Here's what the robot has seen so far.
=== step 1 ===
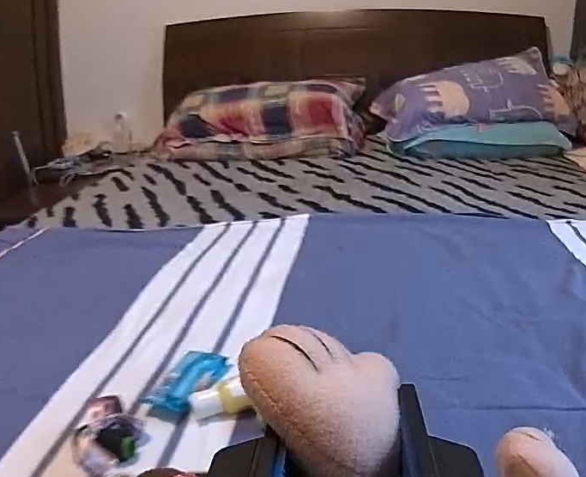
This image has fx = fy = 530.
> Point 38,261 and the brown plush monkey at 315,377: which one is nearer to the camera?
the brown plush monkey at 315,377
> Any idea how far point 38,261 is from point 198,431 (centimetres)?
60.3 cm
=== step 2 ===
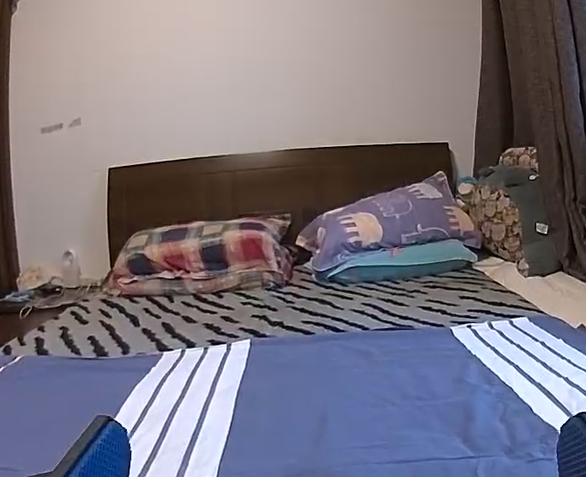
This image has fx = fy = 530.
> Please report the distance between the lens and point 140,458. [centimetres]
65.0 cm
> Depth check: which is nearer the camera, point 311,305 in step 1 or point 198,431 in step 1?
point 198,431 in step 1
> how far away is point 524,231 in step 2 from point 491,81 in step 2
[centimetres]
75.8 cm
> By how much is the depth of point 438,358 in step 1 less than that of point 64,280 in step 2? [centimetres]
178.2 cm
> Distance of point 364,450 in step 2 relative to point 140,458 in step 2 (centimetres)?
30.2 cm
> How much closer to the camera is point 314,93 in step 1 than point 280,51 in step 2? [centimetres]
57.3 cm
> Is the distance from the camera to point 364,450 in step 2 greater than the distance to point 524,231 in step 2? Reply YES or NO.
NO
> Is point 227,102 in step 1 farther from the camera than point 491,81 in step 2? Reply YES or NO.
NO
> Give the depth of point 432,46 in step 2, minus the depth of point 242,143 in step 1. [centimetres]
53.0 cm
